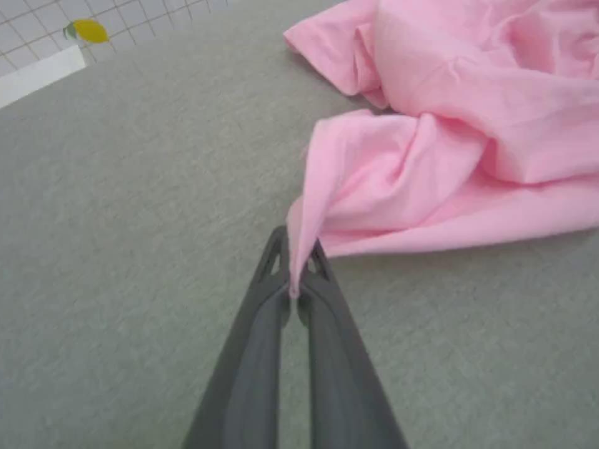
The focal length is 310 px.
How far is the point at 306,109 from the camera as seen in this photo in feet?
0.632

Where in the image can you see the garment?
[382,181]

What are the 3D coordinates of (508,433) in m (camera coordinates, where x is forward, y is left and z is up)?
(0.144, -0.095, -0.095)

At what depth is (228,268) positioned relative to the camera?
0.500ft

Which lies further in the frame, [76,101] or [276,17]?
[276,17]

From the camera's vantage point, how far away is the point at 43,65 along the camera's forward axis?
0.486 m

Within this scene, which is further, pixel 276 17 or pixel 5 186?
pixel 276 17

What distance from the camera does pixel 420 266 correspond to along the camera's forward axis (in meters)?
0.169

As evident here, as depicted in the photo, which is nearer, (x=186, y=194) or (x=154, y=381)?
(x=154, y=381)

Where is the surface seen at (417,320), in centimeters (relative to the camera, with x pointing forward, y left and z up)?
(15.9, -5.8, -4.8)

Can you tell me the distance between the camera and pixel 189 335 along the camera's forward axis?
14.1cm

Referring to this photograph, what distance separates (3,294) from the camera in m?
0.143

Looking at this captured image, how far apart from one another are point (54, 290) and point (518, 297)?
0.236 m

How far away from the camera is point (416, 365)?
0.153m

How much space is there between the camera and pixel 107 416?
0.416 ft

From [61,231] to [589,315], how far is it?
11.08 inches

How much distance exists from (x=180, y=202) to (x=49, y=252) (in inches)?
2.84
